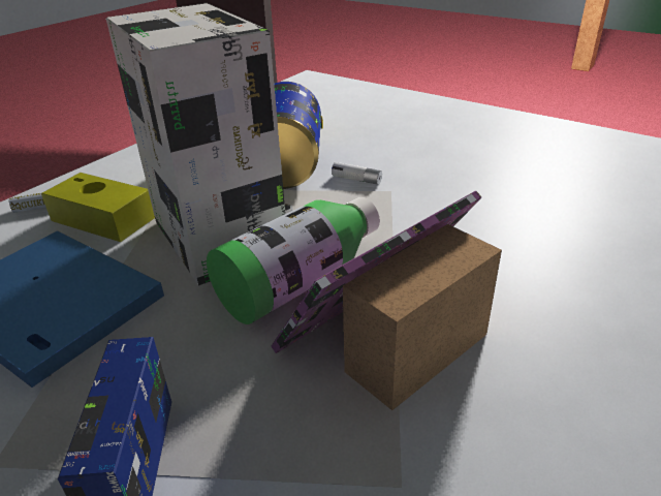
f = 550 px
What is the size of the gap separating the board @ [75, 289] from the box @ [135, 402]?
approx. 2.5 in
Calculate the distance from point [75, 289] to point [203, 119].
approx. 6.2 in
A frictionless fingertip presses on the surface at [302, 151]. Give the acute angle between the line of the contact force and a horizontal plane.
approx. 0 degrees
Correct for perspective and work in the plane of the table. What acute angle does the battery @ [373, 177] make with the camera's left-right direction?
approx. 26 degrees
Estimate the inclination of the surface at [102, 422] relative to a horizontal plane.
approx. 0 degrees
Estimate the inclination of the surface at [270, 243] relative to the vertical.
approx. 70 degrees
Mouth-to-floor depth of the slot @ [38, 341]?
approx. 0.3 in
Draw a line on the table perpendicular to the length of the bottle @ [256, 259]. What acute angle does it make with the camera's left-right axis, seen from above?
approx. 48 degrees
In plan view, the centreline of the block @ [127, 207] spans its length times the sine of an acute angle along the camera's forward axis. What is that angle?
approx. 26 degrees
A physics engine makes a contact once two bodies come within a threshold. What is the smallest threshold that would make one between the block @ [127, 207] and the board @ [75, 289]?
approx. 0.9 in
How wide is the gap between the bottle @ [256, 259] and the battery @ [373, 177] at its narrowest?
approx. 3.7 in
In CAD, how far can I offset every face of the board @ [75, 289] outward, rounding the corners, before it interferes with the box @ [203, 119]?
approx. 1.0 in
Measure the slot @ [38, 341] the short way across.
approx. 0.3 in
